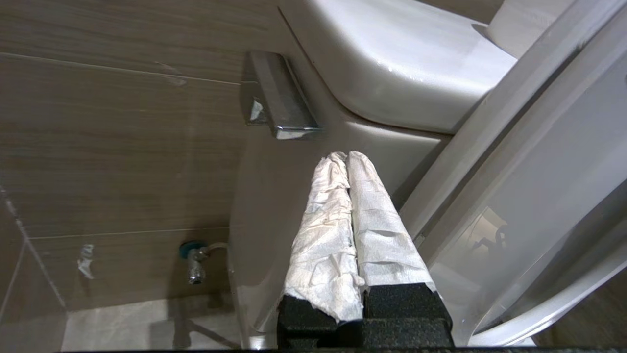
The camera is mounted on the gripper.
### Need the camera-distance difference: the chrome flush lever at (281, 105) minus pixel (483, 112).
Options: 31.6 cm | 14.7 cm | 3.2 cm | 6.8 cm
3.2 cm

### Need the camera-distance difference: pixel (163, 156) minus pixel (272, 69).
Options: 12.4 cm | 6.3 cm | 47.8 cm | 24.4 cm
24.4 cm

### Need the camera-distance difference: pixel (23, 167) minus pixel (479, 142).
Options: 47.0 cm | 25.3 cm | 162.6 cm | 87.4 cm
25.3 cm

### Tell me how far into the scene pixel (545, 227) sits, measured from the camera.
Options: 54.3 cm | 9.7 cm | 30.6 cm | 17.3 cm
17.3 cm

